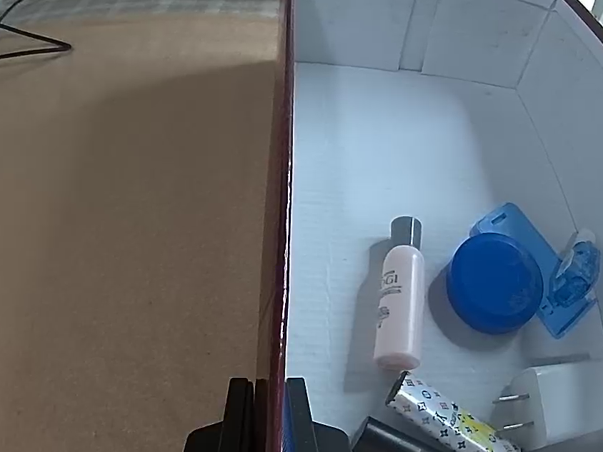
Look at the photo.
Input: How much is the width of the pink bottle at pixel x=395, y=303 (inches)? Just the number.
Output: 0.8
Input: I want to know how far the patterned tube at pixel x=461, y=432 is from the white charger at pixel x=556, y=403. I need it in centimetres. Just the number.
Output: 4.7
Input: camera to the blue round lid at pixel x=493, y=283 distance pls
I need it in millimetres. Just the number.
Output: 187
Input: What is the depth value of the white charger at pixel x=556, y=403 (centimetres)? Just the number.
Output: 15.1
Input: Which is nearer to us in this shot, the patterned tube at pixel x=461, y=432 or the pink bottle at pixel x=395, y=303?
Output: patterned tube
